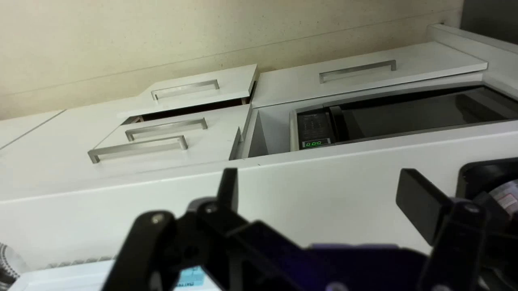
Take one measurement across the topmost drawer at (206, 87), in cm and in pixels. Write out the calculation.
Actual size ≈ 46.0 cm
Edge pixels: (135, 101), (255, 79)
Size in the image = √((255 − 135)² + (101 − 79)²) = 122 px
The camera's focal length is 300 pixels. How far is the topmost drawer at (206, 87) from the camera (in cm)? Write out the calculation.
Depth = focal length × actual size ÷ size in the image = 300 × 46.0 ÷ 122 = 113.1 cm
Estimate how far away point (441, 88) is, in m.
0.882
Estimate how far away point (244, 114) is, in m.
0.881
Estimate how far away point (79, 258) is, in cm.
70.2
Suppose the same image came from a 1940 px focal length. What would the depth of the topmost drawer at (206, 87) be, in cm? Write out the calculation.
Depth = focal length × actual size ÷ size in the image = 1940 × 46.0 ÷ 122 = 731.5 cm
